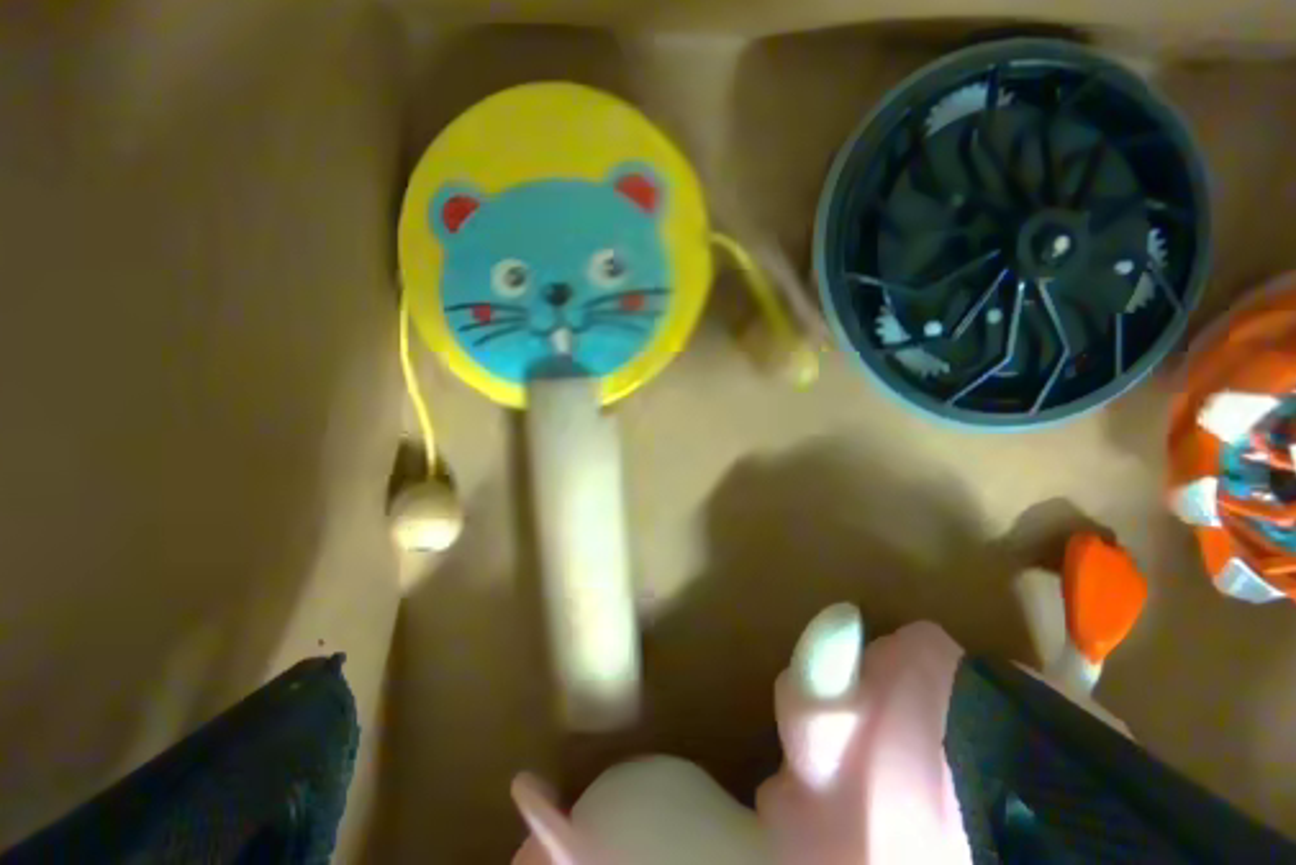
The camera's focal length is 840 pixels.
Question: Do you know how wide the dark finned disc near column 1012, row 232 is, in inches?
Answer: Approximately 2.1 inches.

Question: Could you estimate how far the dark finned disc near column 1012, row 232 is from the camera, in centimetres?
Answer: The depth is 11.4 centimetres.

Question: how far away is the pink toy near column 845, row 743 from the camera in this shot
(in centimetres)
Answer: About 13.0 centimetres from the camera.

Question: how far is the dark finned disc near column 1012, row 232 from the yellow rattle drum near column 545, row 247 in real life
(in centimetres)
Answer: My estimate is 6.9 centimetres.

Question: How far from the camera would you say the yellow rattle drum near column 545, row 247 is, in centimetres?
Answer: 13.2 centimetres.

